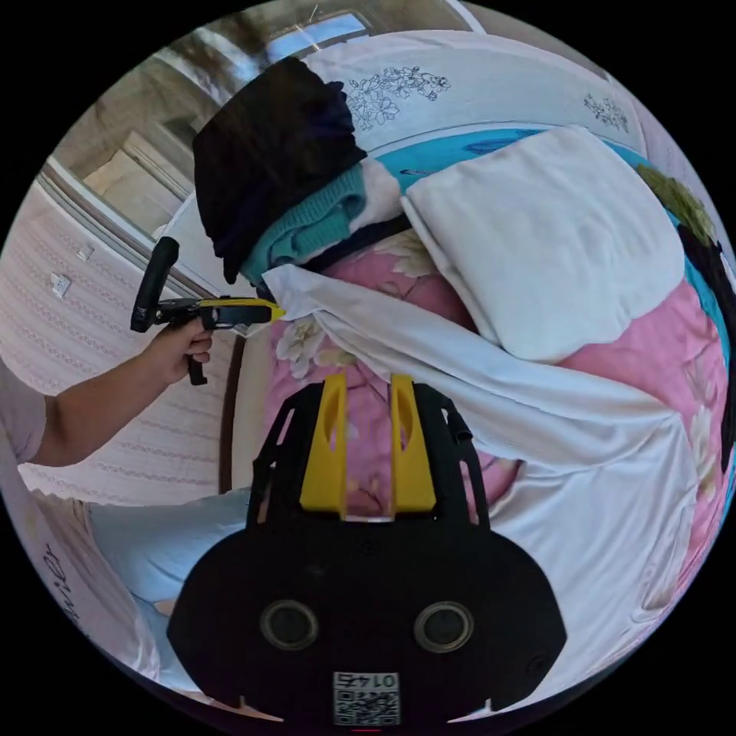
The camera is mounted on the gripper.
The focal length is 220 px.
> How far is the point at (287, 390) from me, looking through this camera, in m? Leave out the unit.
0.351
> How far is the point at (269, 261) from me, looking through this camera, in m? Leave out the unit.
0.312
> How far is the point at (340, 363) from me, looking through this camera, in m? Leave out the unit.
0.304
